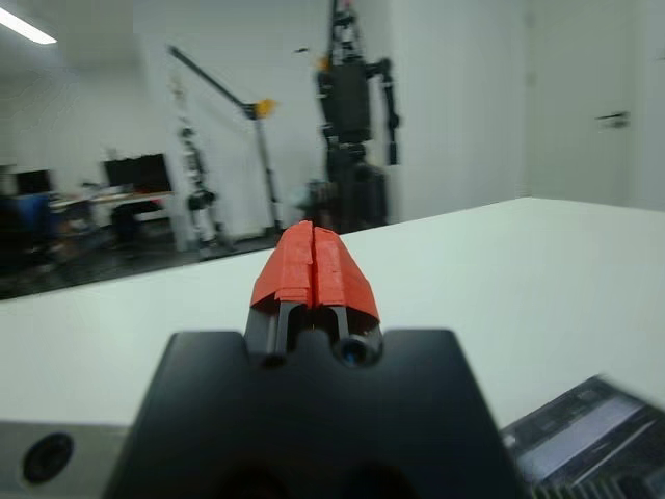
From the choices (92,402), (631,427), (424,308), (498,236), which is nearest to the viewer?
(631,427)

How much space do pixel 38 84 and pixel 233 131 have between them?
205.1 centimetres

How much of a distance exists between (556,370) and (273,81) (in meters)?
3.230

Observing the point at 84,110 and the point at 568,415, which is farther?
the point at 84,110

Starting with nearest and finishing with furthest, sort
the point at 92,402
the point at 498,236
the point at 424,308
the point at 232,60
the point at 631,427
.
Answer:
1. the point at 631,427
2. the point at 92,402
3. the point at 424,308
4. the point at 498,236
5. the point at 232,60

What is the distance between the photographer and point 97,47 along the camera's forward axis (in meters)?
2.990

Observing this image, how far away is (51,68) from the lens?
2.978m

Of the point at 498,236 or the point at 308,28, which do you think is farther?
the point at 308,28

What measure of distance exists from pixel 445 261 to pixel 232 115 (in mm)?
2885

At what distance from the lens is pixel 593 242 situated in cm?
49.8

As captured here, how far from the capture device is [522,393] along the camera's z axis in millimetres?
218

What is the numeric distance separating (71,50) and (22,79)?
57.3cm

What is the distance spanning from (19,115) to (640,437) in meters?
4.550

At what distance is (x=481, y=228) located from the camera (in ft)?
2.083

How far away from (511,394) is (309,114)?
10.492ft

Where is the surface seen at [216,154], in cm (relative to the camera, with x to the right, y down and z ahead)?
(-91.0, -101.0, 292.0)

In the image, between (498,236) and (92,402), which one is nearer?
(92,402)

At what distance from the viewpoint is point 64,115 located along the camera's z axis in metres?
3.134

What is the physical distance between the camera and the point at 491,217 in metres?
0.707

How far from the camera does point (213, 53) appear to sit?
273.5 centimetres

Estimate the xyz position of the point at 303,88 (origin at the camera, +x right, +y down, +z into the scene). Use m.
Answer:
(-0.096, -1.642, 2.955)

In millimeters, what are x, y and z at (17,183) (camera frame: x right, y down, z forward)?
(-3061, -815, 3158)

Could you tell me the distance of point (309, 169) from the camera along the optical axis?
10.394 ft
